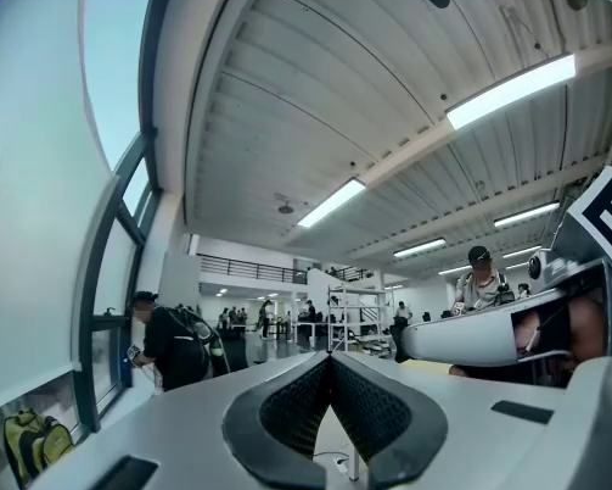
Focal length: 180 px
Q: Is point (179,199) nearer to the point the photo was taken from than point (398,199)?
A: Yes
Q: Estimate how far from the lens point (360,227) is. Reply in plain English.
A: It's roughly 3.45 m from the lens.
Q: Relative to the camera, is point (211,207) nearer than point (177,274)?
A: No
Q: How far is point (461,187) from me, looking through this camera? Reply in plain English.
A: 2.08 m from the camera.
Q: Need depth of point (337,202) from the camera. Reply in plain English.
A: Estimated at 2.14 m.
